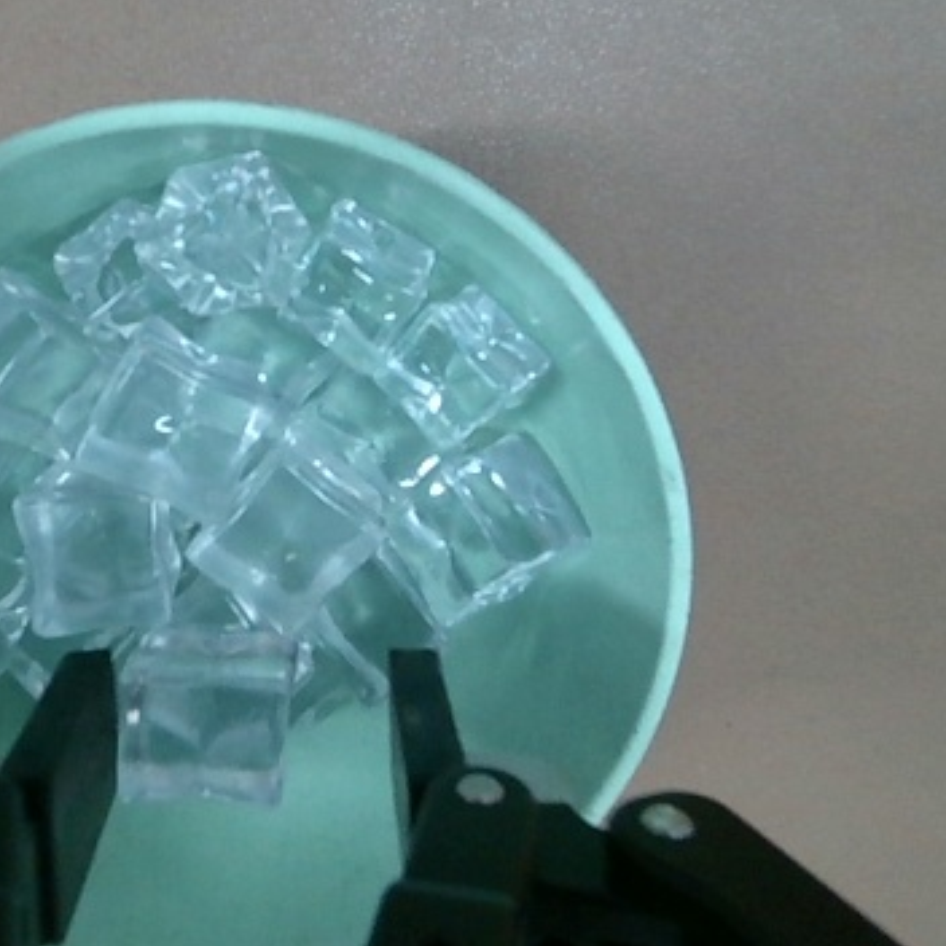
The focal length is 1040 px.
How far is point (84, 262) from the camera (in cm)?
16.0
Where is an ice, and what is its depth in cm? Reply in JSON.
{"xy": [200, 692], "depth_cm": 15.1}
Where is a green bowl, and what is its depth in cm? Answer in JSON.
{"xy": [560, 673], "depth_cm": 15.3}
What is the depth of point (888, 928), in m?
0.211
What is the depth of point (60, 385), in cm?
16.2
